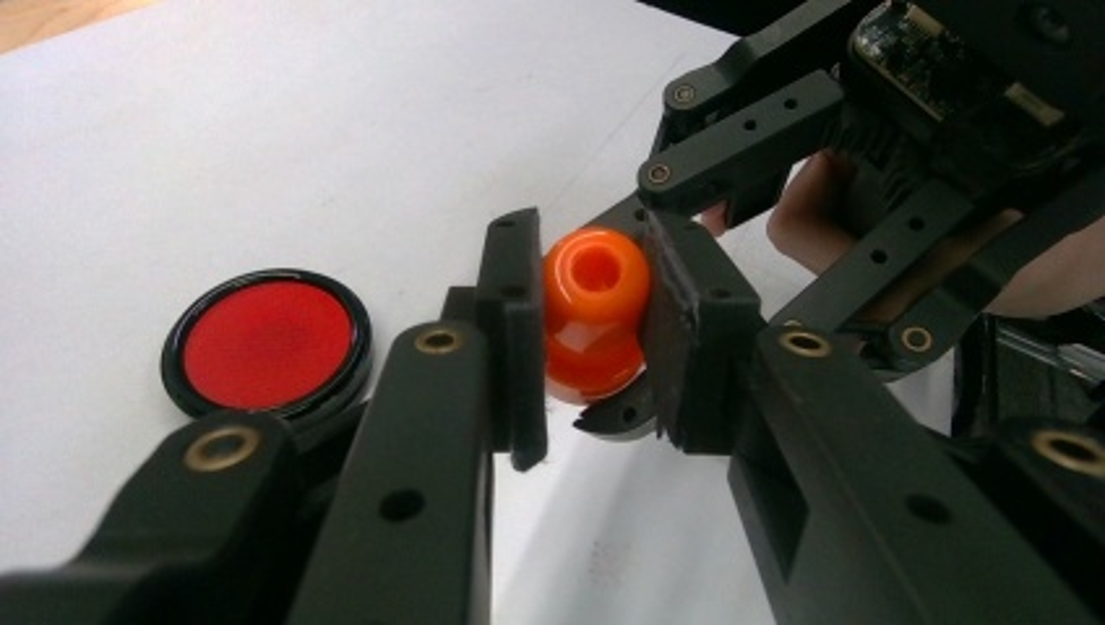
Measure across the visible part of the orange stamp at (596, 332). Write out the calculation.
Real size ≈ 3.5 cm
Endpoints: (596, 227), (596, 399)
Size in pixels = 399 - 227 = 172 px
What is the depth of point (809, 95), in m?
0.13
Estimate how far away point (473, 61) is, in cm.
36.2
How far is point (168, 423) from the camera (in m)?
0.19
